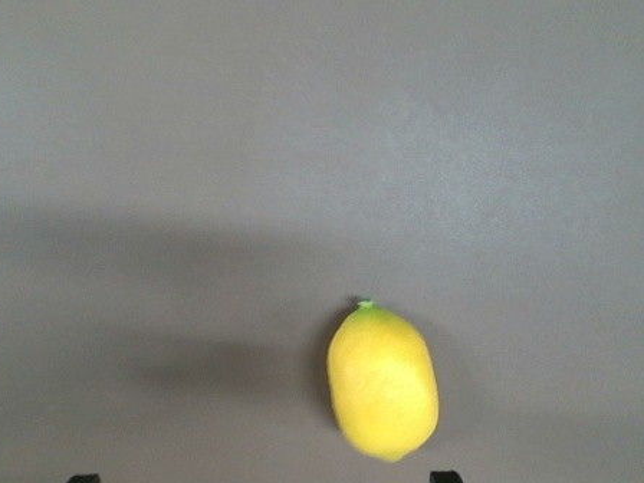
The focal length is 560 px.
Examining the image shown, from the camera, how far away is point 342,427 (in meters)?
0.29

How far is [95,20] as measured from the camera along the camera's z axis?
32.8 cm

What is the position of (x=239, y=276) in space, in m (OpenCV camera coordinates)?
(-0.050, 0.022, 0.335)

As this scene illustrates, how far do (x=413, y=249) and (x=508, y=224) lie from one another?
0.06 metres

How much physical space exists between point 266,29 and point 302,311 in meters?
0.17

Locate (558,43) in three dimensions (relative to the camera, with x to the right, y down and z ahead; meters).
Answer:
(0.133, -0.111, 0.325)

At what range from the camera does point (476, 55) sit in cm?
32.6

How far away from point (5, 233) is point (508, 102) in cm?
31.1

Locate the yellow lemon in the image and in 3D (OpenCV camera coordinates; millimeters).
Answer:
(384, 384), at (32, 73, 281)

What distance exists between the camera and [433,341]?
13.23 inches

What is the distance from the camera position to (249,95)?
1.080ft

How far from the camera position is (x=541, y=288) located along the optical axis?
333mm

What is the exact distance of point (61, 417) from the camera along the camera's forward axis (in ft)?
1.12

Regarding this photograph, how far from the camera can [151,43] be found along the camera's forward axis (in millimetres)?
328

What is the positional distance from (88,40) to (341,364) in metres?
0.24
